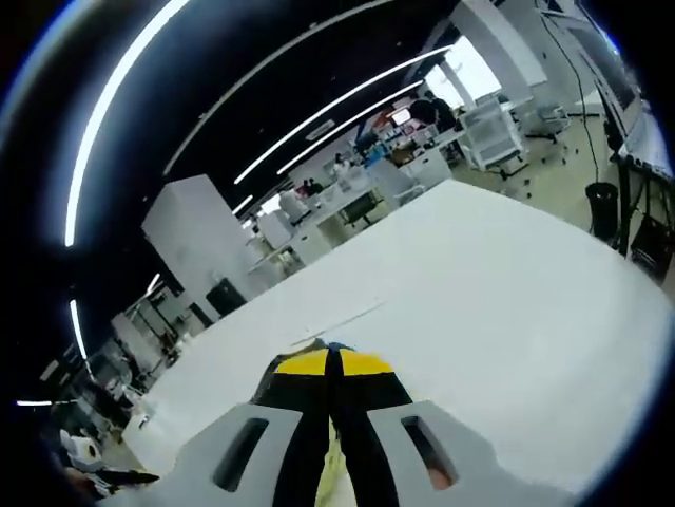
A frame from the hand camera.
I need the actual distance from point <429, 257> to point <353, 375>, not the on-screen one. [feet]
=> 1.7
Estimate the true distance between point <197, 244> and point <252, 183>. [feet]
=> 11.2
Looking at this photo, would you say point <252, 183> is nearer to the camera than point <514, 162>?
=> nope
